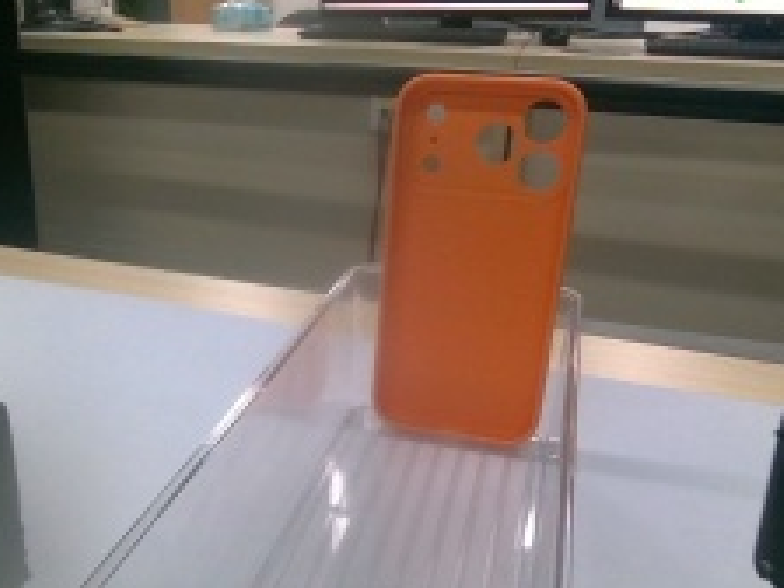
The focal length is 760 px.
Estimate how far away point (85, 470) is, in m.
0.326
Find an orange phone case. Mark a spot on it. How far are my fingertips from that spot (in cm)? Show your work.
Where the fingertips would meet: at (377, 421), depth ≈ 11.2 cm
Orange phone case: at (491, 127), depth ≈ 30.5 cm
Ahead = object depth - fingertip depth = 30.5 - 11.2 = 19.3 cm
Right of the fingertips ≈ 6.1 cm
Down from the fingertips ≈ -10.6 cm
Distance = √(ahead² + right² + down²) = √(19.3² + 6.1² + (-10.6)²) = 22.8 cm
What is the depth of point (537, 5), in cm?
162.8
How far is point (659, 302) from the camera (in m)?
1.495
